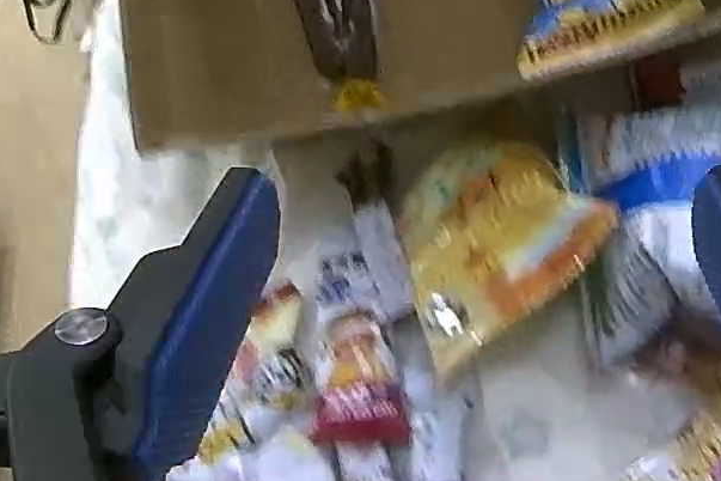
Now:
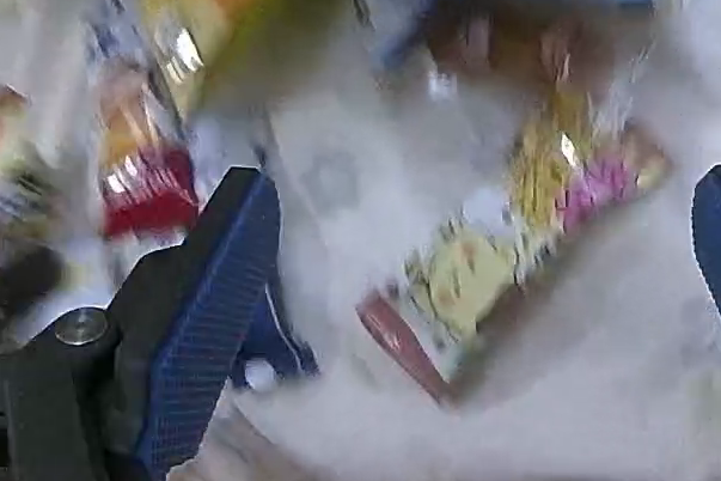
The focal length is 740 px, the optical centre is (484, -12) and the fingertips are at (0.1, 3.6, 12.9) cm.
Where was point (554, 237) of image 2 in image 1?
out of view
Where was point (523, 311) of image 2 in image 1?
out of view
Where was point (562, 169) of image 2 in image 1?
[718, 447]
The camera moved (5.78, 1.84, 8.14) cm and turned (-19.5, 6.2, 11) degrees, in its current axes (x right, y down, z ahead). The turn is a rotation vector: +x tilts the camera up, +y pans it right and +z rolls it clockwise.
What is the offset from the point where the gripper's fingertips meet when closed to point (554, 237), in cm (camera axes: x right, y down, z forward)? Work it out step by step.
Match in image 1: out of view, so can't triangulate
Estimated depth ≈ 16.8 cm
Right of the camera ≈ 1.6 cm
Down from the camera ≈ 5.9 cm
Offset = (right, down, depth) - fingertips = (1.6, 5.9, 16.8) - (0.1, 3.6, 12.9) = (1.5, 2.3, 3.9) cm
Would closing now pinch that exact spot? no
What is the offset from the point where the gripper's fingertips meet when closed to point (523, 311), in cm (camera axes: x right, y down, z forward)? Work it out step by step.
Match in image 1: out of view, so can't triangulate
Estimated depth ≈ 18.1 cm
Right of the camera ≈ 1.0 cm
Down from the camera ≈ 8.5 cm
Offset = (right, down, depth) - fingertips = (1.0, 8.5, 18.1) - (0.1, 3.6, 12.9) = (0.9, 4.9, 5.2) cm
Would closing now pinch that exact spot? no
